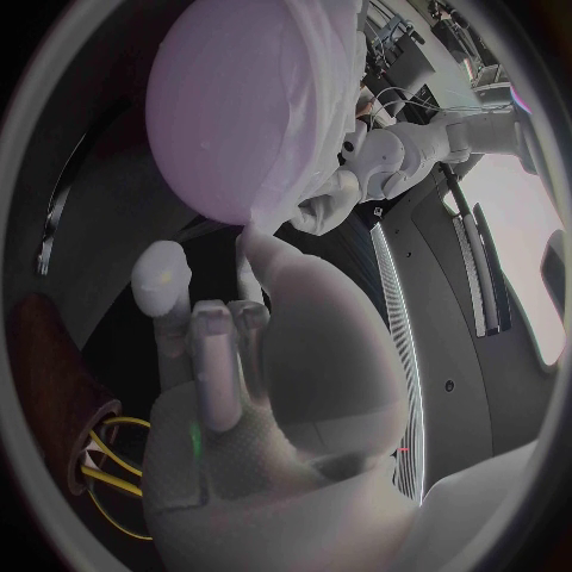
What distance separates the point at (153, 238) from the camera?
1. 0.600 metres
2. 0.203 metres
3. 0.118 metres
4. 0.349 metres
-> 2
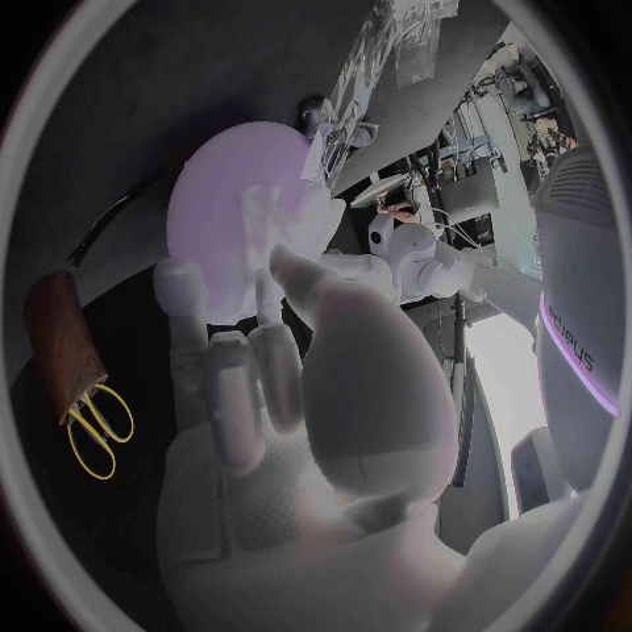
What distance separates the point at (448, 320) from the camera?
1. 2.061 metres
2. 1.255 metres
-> 1
